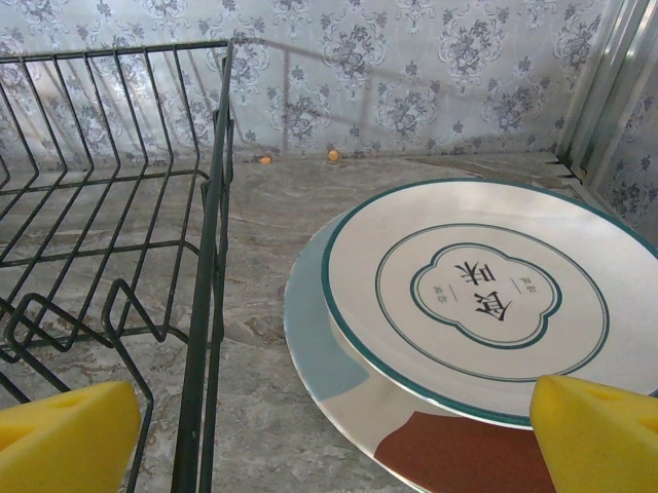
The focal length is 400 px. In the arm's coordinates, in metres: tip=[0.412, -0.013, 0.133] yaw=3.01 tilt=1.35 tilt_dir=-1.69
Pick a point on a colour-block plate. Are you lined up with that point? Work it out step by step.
Colour-block plate: pixel (320, 359)
Where the gripper would land if lowered straight down: below the picture
Error right in the picture ≈ -0.010 m
Error up in the picture ≈ 0.082 m
Picture right, in the arm's axes = (cos(yaw), sin(yaw)) = (cos(3.01), sin(3.01)) = (-0.991, 0.131)
Picture up, in the arm's axes = (-sin(yaw), cos(yaw)) = (-0.131, -0.991)
Move = error right × picture right + error up × picture up = -0.010 × (-0.991, 0.131) + 0.082 × (-0.131, -0.991) = (-0.001, -0.083) m
Goal = tip + move = (0.412, -0.013) + (-0.001, -0.083) = (0.411, -0.096) m
Length of the move = √((-0.001)² + (-0.083)²) = 0.083 m
Lined up (within 0.02 m)? 0.083 ≥ 0.02, so no
